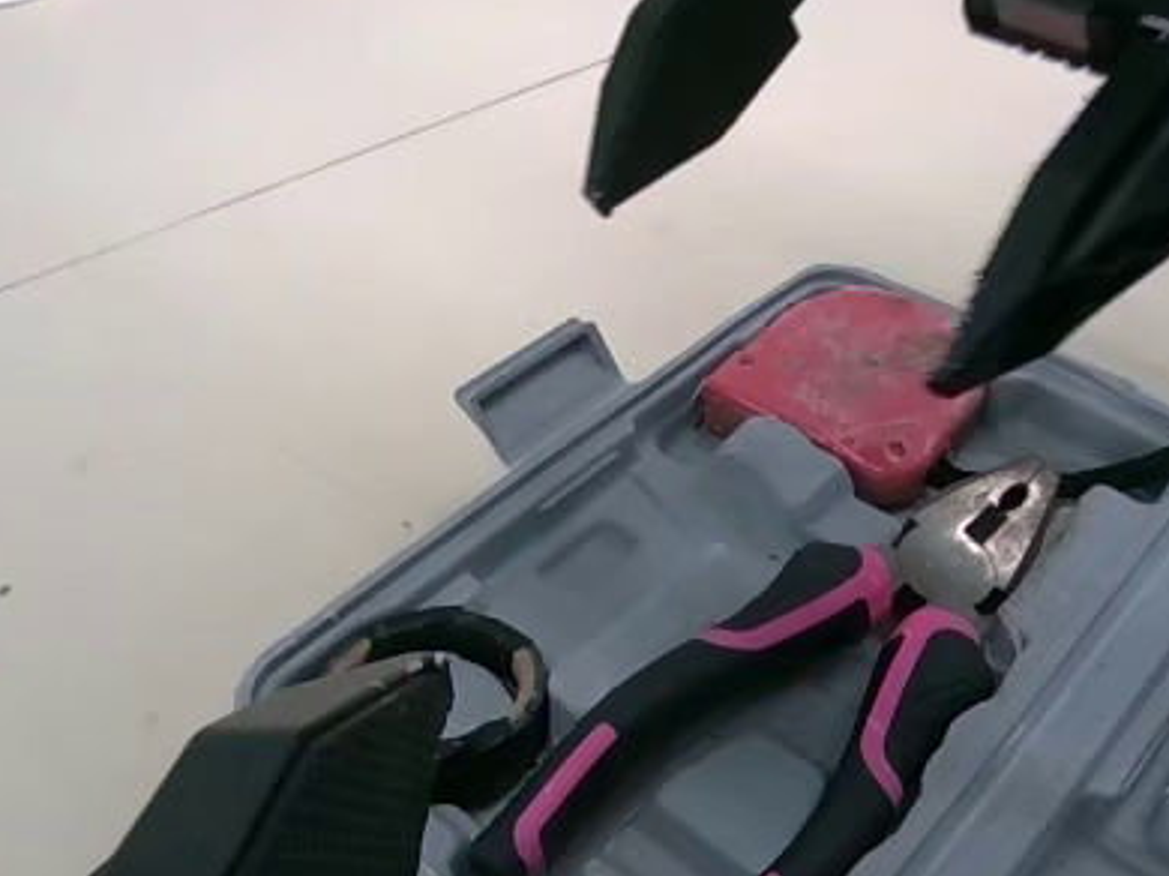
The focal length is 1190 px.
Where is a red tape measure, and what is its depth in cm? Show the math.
Location: (834, 382)
Endpoints: (755, 337), (964, 428)
Size in pixels = sqrt((964 - 755)^2 + (428 - 337)^2) = 228 px
Actual size: about 5.7 cm
Depth = focal length * actual size / size in pixels = 1190 * 5.7 / 228 = 29.8 cm
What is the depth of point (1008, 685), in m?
0.226
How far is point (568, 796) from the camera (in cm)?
20.4
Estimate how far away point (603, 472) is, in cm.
26.5
